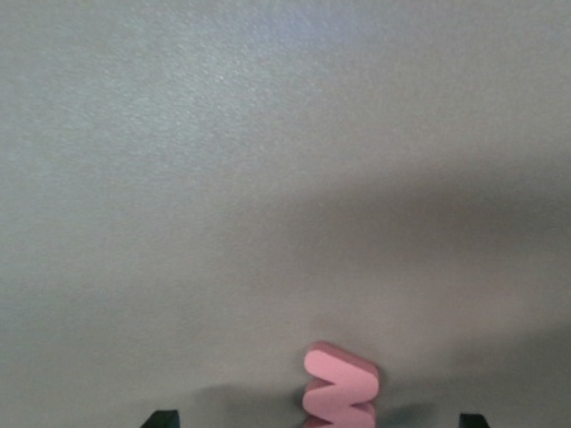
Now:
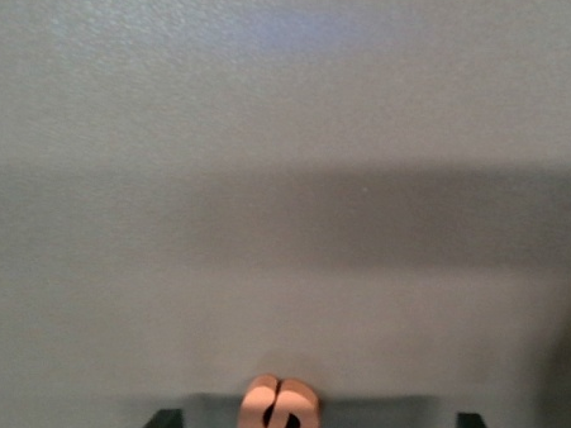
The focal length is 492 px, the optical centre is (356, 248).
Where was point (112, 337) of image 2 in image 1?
[513, 314]
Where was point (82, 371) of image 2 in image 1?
[486, 355]
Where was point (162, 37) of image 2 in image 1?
[545, 17]
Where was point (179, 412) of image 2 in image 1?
on the gripper
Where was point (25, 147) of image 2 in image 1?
[425, 147]
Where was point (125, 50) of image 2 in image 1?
[512, 36]
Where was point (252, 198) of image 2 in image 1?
out of view
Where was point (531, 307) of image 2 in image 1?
out of view
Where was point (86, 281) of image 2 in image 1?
[487, 264]
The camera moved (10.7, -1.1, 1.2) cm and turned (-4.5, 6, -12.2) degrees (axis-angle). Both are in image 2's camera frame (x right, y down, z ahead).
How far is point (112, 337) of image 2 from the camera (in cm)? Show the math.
In image 1: (513, 314)
Lens distortion: small
Without the rotation = (513, 314) rotated by (4.5, -6, 12.2) degrees = (444, 299)
Shift in x = 444 - 112 = 332 px
Pixels from centre = 444 - 356 = 88 px
Depth = (focal length * move right - pixels from centre * move ahead) / shift = (492 * 10.7 - 88 * 1.2) / 332 = (5264.4 - 105.6) / 332 = 5158.8 / 332 = 15.5 cm
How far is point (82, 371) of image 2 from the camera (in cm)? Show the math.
In image 1: (486, 355)
Lens distortion: small
Without the rotation = (486, 355) rotated by (4.5, -6, 12.2) degrees = (411, 332)
Shift in x = 411 - 82 = 329 px
Pixels from centre = 411 - 356 = 55 px
Depth = (focal length * move right - pixels from centre * move ahead) / shift = (492 * 10.7 - 55 * 1.2) / 329 = (5264.4 - 66) / 329 = 5198.4 / 329 = 15.8 cm
